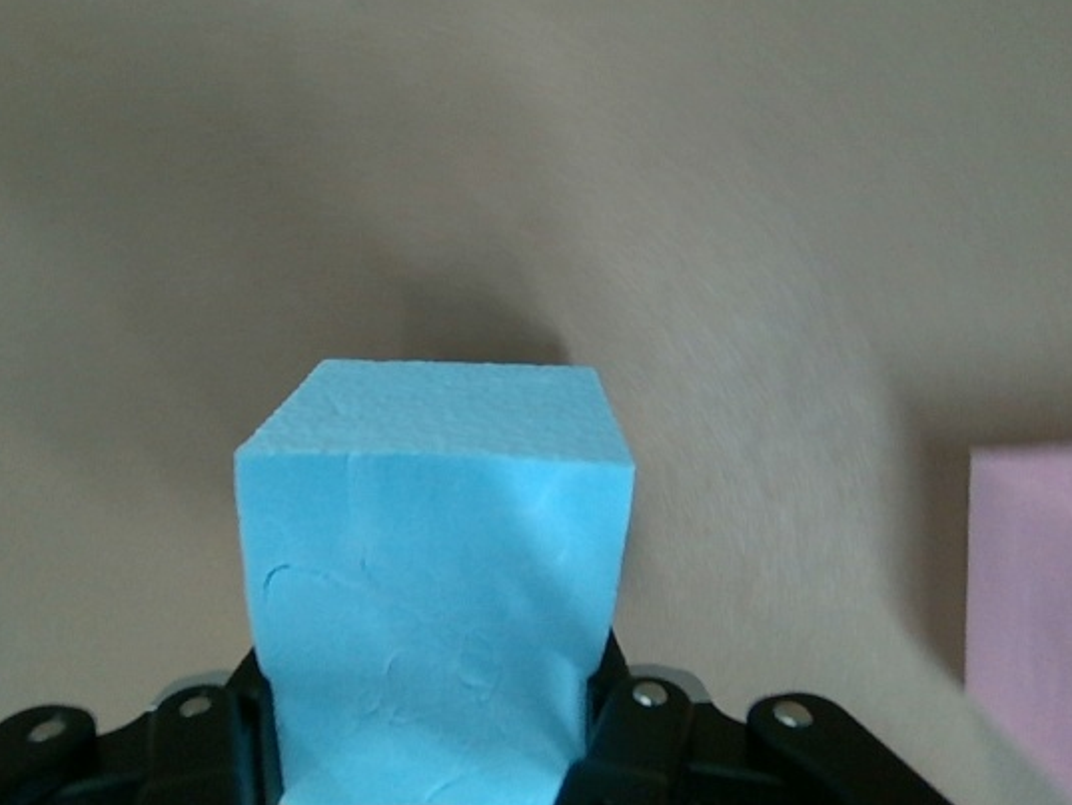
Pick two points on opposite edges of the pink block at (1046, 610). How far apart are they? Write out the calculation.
Actual size ≈ 7.0 cm
Edges: (1046, 444), (1046, 772)
Size in pixels = 772 − 444 = 328 px
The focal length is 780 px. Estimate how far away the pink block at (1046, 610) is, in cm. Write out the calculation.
Distance from the camera = focal length × actual size / size in pixels = 780 × 7.0 / 328 = 16.6 cm
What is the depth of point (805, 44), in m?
0.170
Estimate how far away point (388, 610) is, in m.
0.112
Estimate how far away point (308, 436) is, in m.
0.114
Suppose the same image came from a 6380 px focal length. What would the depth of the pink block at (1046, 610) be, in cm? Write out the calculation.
Distance from the camera = focal length × actual size / size in pixels = 6380 × 7.0 / 328 = 136.2 cm
